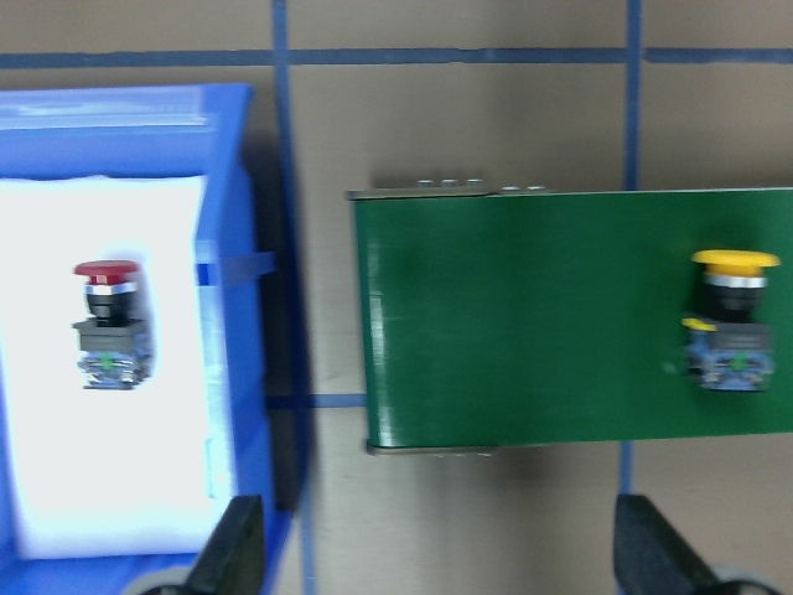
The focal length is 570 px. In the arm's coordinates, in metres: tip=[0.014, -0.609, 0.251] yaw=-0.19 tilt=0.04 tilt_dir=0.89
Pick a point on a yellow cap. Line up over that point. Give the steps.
Yellow cap: pixel (736, 263)
Going straight down, the gripper lands at: (416, 371)
Offset right in the picture ≈ 0.185 m
Offset up in the picture ≈ 0.063 m
Picture right, in the arm's axes = (cos(yaw), sin(yaw)) = (cos(-0.19), sin(-0.19)) = (0.982, -0.189)
Picture up, in the arm's axes = (-sin(yaw), cos(yaw)) = (0.189, 0.982)
Move = offset right × picture right + offset up × picture up = 0.185 × (0.982, -0.189) + 0.063 × (0.189, 0.982) = (0.194, 0.027) m
Goal = tip + move = (0.014, -0.609) + (0.194, 0.027) = (0.208, -0.582) m
Length of the move = √(0.194² + 0.027²) = 0.196 m
Lined up to begin with (within 0.02 m)? 0.196 ≥ 0.02, so no
